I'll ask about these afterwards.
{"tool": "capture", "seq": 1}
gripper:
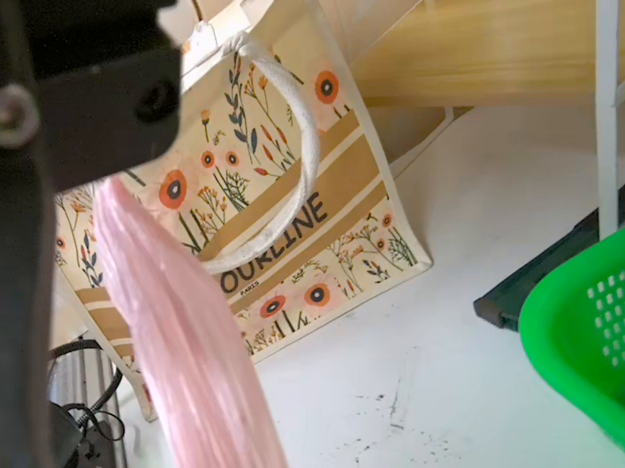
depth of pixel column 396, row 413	44.9 cm
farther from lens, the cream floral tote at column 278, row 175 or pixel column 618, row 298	The cream floral tote at column 278, row 175
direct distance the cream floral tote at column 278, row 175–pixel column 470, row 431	25.6 cm
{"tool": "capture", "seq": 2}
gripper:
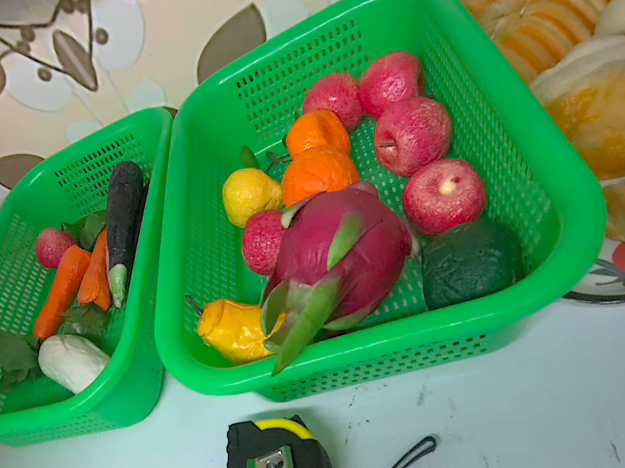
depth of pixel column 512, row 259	32.2 cm
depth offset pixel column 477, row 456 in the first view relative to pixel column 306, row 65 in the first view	-6.7 cm
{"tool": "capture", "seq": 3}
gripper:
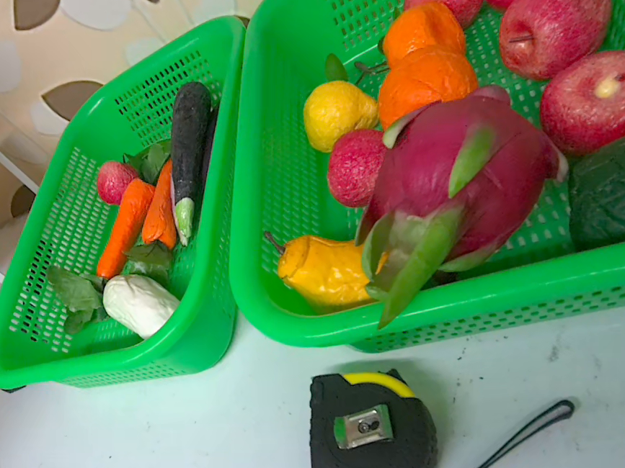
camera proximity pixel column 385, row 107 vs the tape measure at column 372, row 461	The tape measure at column 372, row 461
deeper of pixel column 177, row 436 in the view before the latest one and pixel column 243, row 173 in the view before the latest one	Pixel column 243, row 173 in the view before the latest one
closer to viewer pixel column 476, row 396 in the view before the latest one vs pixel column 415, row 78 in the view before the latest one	Pixel column 476, row 396 in the view before the latest one
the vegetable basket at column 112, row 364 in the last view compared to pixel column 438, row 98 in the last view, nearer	The vegetable basket at column 112, row 364 in the last view
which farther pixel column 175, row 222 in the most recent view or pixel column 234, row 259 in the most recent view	Pixel column 175, row 222 in the most recent view
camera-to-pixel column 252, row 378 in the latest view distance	37.3 cm
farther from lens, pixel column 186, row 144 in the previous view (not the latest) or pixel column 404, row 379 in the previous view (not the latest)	Pixel column 186, row 144 in the previous view (not the latest)
